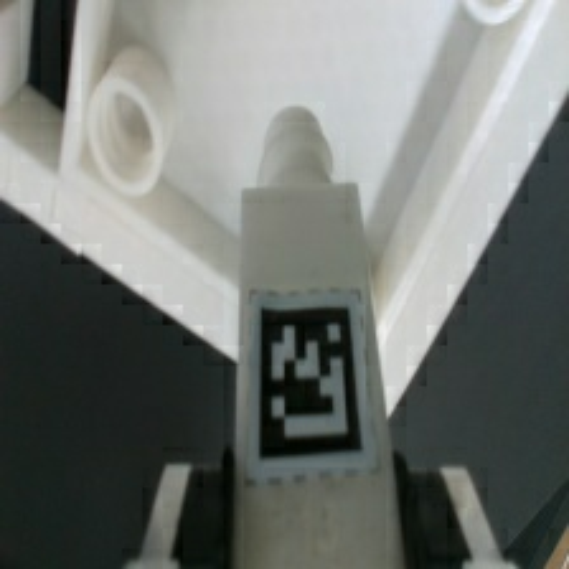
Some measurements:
camera to point <57, 260> longer than camera to point <204, 262>? Write 1 for yes and 0 for no. 1
What's the depth to point <44, 201>? Answer in centimetres. 19.5 cm
What's the camera's distance to point <372, 77>? Answer in centimetres. 19.2 cm
the depth at point <476, 245>? Answer in centimetres. 18.9 cm
Can you tell how far point <74, 115> is from the camera? Answer in centimetres. 17.9 cm
Guess how far point <534, 163> is from the lens. Answer in centimetres. 20.6 cm
